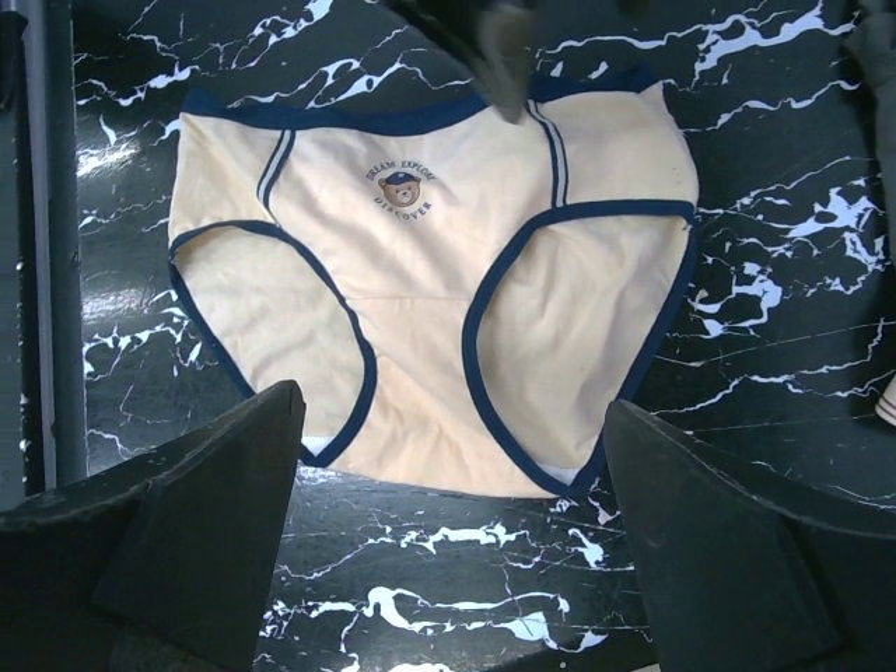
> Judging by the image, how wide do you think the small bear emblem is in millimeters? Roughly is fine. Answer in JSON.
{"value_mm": 21}
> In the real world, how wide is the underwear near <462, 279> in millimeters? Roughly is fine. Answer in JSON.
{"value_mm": 279}
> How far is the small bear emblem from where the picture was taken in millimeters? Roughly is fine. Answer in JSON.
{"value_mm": 291}
